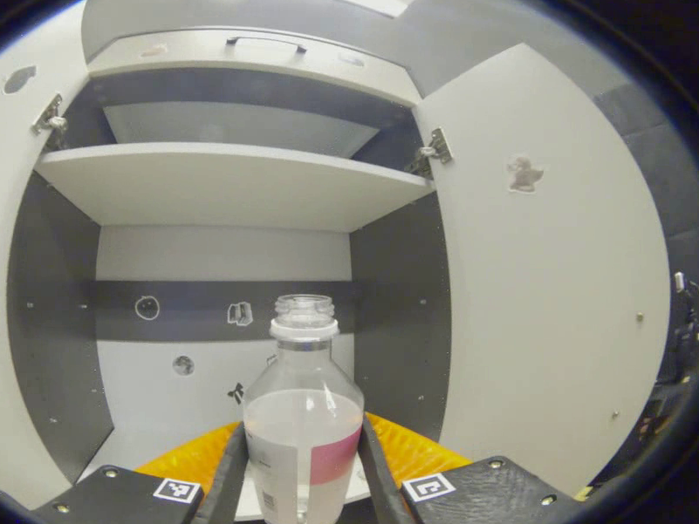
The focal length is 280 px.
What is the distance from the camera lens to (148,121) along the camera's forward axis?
0.332m

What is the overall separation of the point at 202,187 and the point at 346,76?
28.8cm

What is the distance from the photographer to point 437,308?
1.224 ft

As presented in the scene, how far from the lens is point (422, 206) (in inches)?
16.13

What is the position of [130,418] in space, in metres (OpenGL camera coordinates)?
(-0.380, -0.325, -0.309)

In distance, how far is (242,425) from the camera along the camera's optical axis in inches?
4.73

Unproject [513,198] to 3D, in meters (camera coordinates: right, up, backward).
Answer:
(0.185, 0.081, -0.264)

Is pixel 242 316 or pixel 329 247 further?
pixel 329 247

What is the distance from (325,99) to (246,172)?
213 millimetres

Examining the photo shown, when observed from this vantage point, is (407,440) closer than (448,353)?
Yes

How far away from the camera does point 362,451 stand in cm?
11.5

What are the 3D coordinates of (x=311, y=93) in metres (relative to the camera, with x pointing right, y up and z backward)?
(-0.042, 0.298, -0.358)

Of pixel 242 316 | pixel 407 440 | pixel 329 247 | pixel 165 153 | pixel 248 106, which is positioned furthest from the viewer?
pixel 329 247

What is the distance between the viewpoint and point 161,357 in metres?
0.370

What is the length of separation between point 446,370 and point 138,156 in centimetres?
47.4

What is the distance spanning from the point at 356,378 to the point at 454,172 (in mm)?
473

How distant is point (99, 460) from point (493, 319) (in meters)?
0.603

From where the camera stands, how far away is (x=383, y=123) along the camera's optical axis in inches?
17.79

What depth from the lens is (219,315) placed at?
440 mm

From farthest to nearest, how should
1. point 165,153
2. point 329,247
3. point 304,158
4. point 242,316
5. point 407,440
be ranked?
1. point 329,247
2. point 242,316
3. point 304,158
4. point 165,153
5. point 407,440

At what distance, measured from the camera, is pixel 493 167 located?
28.5 cm

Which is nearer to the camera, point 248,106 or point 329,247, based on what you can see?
point 248,106

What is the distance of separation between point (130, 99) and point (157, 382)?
0.550m
